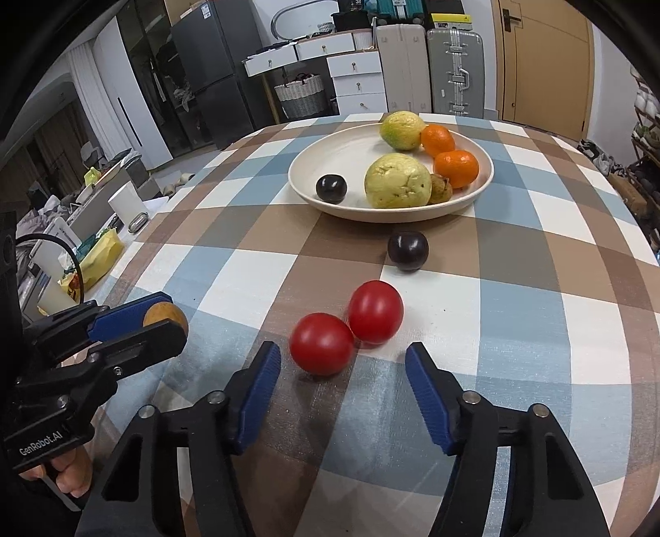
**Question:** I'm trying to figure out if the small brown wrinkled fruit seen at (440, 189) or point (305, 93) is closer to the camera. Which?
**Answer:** The small brown wrinkled fruit seen at (440, 189), it seems.

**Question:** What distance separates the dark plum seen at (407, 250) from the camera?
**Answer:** I'd say 14.8 cm.

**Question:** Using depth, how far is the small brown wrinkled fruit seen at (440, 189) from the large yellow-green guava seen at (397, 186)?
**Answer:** Somewhere around 4.4 cm.

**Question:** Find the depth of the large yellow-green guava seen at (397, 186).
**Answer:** Looks like 15.3 cm.

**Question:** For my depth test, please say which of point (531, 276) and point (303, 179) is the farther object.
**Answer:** Point (303, 179), by depth.

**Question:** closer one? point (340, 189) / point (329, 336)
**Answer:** Pretty sure it's point (329, 336).

